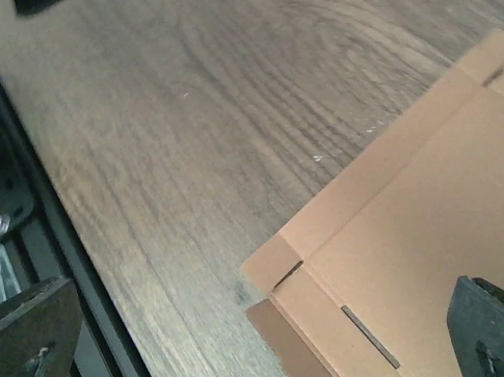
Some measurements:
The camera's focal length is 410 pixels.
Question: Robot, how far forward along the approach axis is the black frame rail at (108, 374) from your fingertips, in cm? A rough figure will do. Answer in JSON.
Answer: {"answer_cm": 13}

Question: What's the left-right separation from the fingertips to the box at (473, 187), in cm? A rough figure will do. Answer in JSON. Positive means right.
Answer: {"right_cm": 15}

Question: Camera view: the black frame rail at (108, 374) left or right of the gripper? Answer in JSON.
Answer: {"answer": "left"}

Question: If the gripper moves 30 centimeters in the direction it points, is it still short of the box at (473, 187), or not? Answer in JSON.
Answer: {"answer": false}

